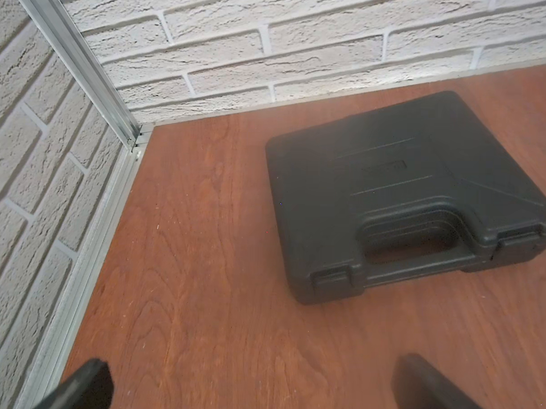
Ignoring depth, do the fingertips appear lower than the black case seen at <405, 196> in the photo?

Yes

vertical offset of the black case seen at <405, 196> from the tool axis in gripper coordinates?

1.8 inches down

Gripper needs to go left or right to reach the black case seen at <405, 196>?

Right

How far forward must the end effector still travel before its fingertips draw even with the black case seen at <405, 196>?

Around 7.6 inches

